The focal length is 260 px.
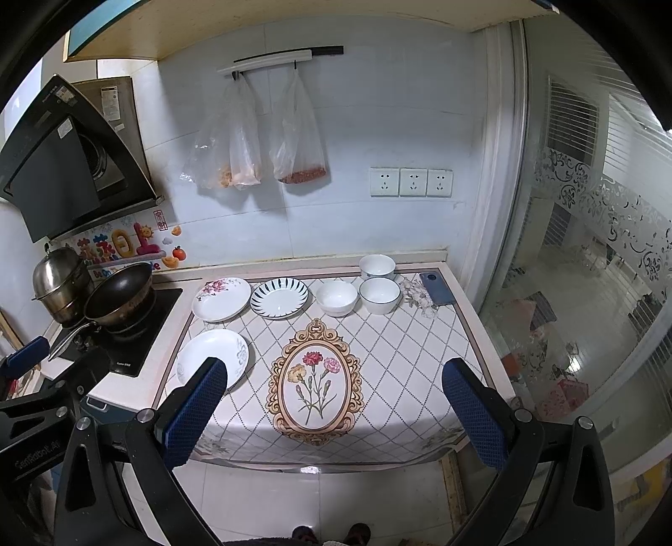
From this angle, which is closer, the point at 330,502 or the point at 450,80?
the point at 450,80

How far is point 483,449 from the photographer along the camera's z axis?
0.068 meters

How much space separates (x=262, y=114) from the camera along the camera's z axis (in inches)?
22.59

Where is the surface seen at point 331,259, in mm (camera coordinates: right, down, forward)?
(-9, -90, 900)

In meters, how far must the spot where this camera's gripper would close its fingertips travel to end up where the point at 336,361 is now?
0.502

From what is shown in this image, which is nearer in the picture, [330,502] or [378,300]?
[378,300]

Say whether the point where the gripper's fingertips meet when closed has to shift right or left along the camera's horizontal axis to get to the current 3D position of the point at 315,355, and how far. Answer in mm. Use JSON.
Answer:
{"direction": "left", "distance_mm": 48}

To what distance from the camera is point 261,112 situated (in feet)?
1.866

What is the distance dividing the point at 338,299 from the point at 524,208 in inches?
25.30

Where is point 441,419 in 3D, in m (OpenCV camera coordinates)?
(0.232, 0.291, 0.476)

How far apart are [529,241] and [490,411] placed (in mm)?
999

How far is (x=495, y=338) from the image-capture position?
2.872 feet

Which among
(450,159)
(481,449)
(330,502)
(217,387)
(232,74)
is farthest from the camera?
(330,502)

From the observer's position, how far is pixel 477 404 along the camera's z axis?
0.260 feet

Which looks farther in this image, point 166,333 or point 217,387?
point 166,333

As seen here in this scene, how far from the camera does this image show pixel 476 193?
70.0 cm

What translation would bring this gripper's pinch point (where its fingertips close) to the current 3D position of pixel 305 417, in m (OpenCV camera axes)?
(-0.061, 0.240, 0.367)

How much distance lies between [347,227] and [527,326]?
840mm

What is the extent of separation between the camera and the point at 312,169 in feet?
2.222

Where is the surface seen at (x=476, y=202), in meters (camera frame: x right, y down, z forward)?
(0.443, -0.260, 0.693)

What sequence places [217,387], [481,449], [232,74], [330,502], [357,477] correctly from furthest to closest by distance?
[357,477], [330,502], [232,74], [217,387], [481,449]

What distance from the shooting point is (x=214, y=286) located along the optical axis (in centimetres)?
85.1

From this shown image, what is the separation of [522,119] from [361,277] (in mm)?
712

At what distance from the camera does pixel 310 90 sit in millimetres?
548

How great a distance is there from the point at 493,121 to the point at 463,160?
0.606ft

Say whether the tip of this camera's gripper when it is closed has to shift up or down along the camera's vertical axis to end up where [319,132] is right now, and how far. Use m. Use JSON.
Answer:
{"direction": "up", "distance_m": 0.460}

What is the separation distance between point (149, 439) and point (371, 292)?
73.0 centimetres
